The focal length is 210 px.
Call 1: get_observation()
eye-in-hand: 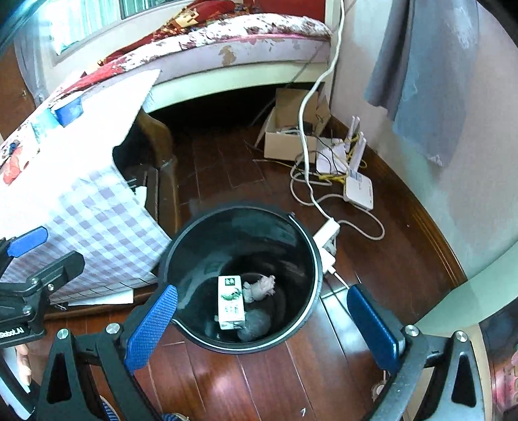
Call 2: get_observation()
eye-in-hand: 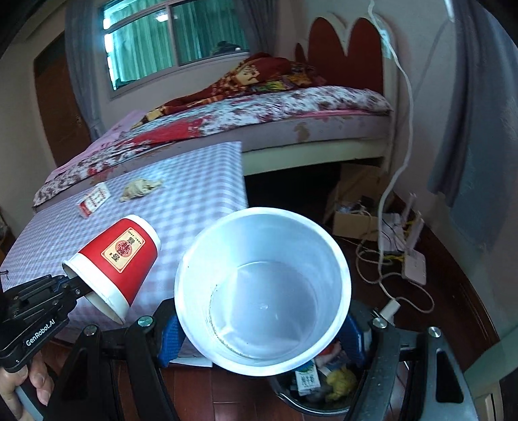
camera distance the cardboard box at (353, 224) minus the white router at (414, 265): 174 mm
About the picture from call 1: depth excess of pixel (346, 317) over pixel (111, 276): 141 mm
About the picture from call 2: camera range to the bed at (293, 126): 702 mm
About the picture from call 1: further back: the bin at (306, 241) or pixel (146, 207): pixel (146, 207)
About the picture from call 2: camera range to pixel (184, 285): 86 mm
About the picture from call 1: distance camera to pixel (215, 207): 349 mm
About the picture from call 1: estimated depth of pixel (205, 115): 927 mm
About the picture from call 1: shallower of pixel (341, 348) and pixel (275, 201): pixel (341, 348)
